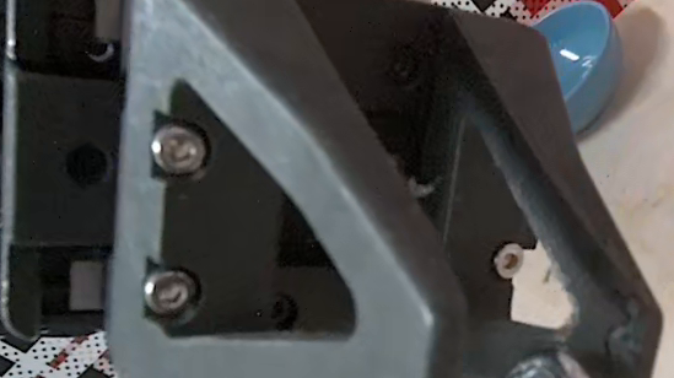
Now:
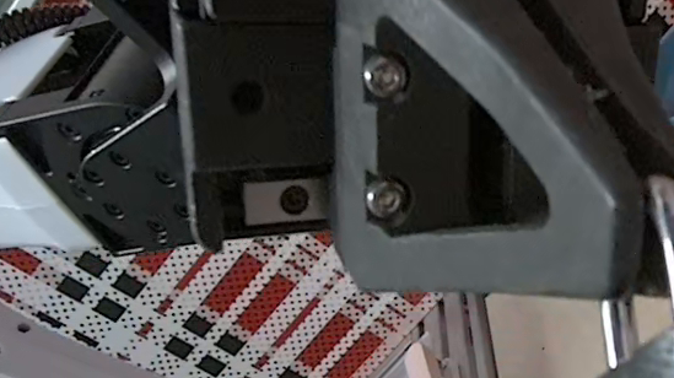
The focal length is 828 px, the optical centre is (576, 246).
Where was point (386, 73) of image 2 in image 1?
moved
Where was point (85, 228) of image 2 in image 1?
moved
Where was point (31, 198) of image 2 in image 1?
moved
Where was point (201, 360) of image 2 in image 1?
out of view
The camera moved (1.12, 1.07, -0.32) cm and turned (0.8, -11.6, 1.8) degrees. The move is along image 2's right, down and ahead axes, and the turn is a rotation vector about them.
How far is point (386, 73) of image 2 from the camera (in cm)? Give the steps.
Same point in image 1: it moved, so can't triangulate
Depth ≈ 14.4 cm
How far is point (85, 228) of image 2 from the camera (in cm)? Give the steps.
Same point in image 1: it moved, so can't triangulate
Depth ≈ 27.9 cm
